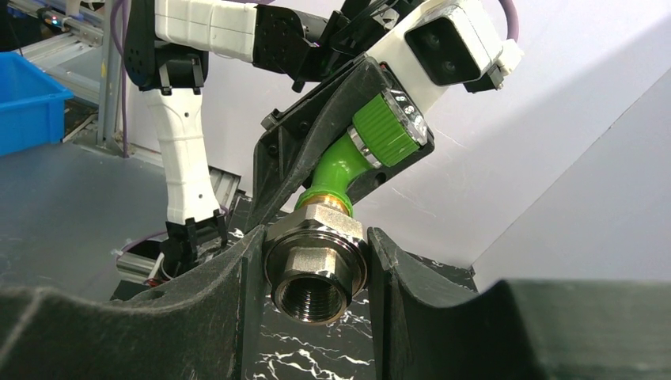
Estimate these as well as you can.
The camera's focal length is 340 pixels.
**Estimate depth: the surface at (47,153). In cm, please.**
66.9 cm

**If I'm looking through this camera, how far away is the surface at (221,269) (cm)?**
9.4 cm

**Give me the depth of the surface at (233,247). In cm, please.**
11.5 cm

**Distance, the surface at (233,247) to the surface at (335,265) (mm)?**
35 mm

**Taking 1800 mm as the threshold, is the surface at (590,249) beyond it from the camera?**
No

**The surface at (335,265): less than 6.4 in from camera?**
Yes

